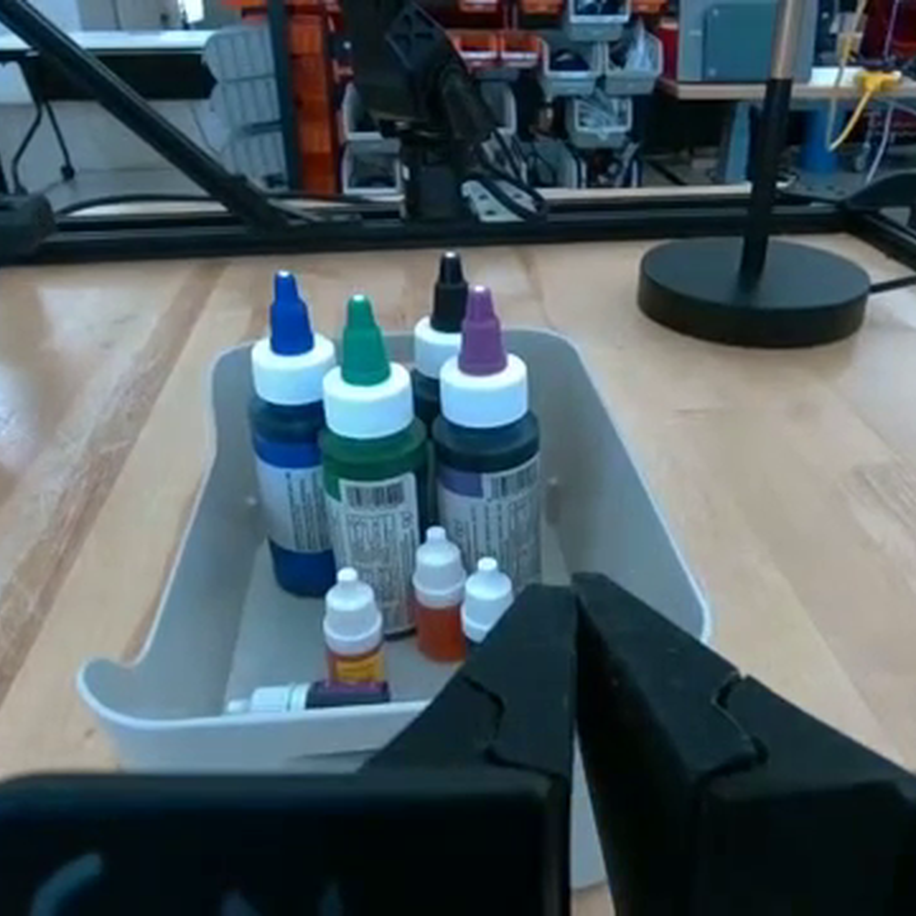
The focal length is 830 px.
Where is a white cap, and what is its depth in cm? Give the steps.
Location: (489, 589)
Edge pixels: (463, 630), (501, 573)
Apparent size = √((501 − 463)² + (630 − 573)²) = 69 px
Real size ≈ 2.2 cm
Distance from the camera = focal length × real size ÷ apparent size = 830 × 2.2 ÷ 69 = 26.5 cm
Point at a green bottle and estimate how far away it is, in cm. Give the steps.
Location: (375, 449)
Edge pixels: (323, 469), (429, 461)
Apparent size = √((429 − 323)² + (469 − 461)²) = 106 px
Real size ≈ 3.3 cm
Distance from the camera = focal length × real size ÷ apparent size = 830 × 3.3 ÷ 106 = 25.8 cm
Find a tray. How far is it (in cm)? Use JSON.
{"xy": [235, 639], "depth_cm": 28.7}
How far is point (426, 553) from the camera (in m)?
0.262
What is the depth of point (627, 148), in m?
2.164
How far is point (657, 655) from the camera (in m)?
0.080
